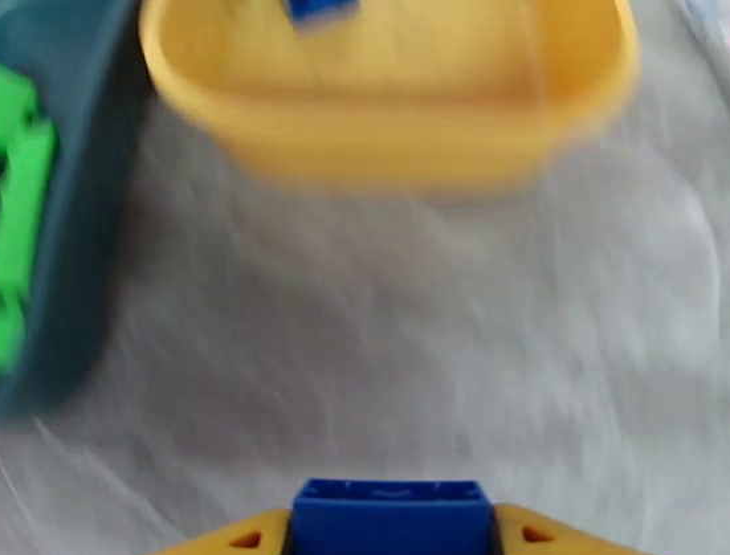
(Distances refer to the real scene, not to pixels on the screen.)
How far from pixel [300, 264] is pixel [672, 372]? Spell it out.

fifteen centimetres

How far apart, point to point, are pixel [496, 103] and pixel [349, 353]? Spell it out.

twelve centimetres

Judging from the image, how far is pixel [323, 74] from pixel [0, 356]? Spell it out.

seventeen centimetres

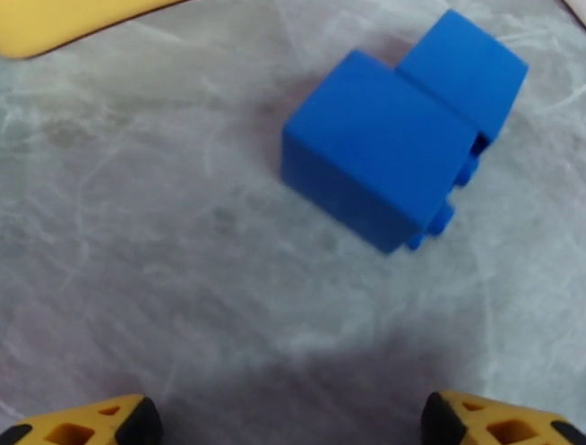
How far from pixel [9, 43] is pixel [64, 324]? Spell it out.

eleven centimetres

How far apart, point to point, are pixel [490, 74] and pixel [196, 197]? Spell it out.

nine centimetres

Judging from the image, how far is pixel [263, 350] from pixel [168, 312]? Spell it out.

three centimetres

